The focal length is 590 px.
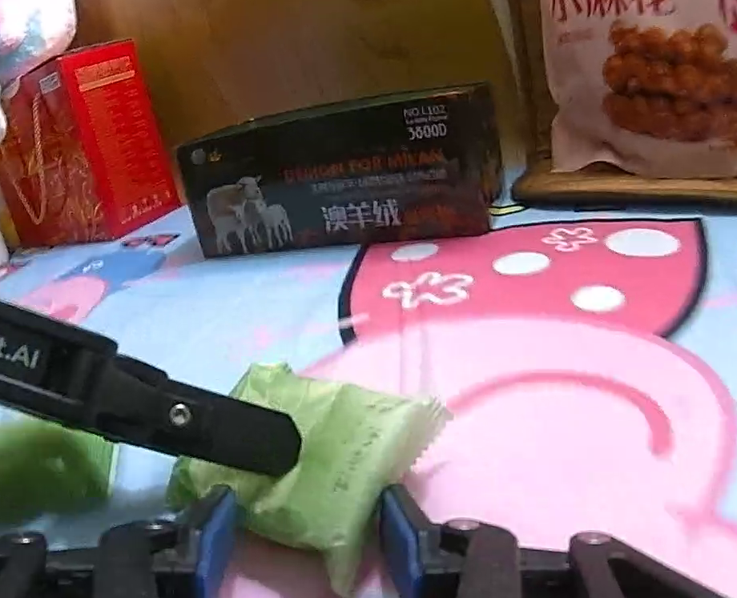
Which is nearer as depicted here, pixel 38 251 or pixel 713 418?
pixel 713 418

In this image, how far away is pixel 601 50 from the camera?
0.363 metres

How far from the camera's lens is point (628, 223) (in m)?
0.312

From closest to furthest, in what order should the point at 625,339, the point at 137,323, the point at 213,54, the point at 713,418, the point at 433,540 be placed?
the point at 433,540, the point at 713,418, the point at 625,339, the point at 137,323, the point at 213,54

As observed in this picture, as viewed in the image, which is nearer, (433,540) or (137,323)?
(433,540)

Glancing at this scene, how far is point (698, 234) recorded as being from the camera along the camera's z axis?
0.927ft

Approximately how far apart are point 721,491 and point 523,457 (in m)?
0.060

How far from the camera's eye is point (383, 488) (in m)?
0.126

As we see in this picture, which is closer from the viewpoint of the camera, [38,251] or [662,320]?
[662,320]

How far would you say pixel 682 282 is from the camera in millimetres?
239

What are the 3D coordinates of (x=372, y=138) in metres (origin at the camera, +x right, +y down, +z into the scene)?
(0.004, -0.092, 0.333)

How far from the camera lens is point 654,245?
0.279m

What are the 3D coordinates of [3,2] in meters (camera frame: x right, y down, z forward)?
(-0.360, -0.318, 0.473)

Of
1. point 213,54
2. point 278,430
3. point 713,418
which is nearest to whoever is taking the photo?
point 278,430

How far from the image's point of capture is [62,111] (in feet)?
1.618

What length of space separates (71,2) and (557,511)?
67.1cm

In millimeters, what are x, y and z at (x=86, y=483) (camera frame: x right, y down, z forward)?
(-99, 64, 187)

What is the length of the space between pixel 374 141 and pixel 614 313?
6.76 inches

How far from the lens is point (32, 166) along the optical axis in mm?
552

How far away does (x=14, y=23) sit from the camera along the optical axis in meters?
0.477

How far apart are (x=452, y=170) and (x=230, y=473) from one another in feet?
0.780

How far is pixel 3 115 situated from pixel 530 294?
20.66 inches

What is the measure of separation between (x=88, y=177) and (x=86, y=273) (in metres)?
0.124
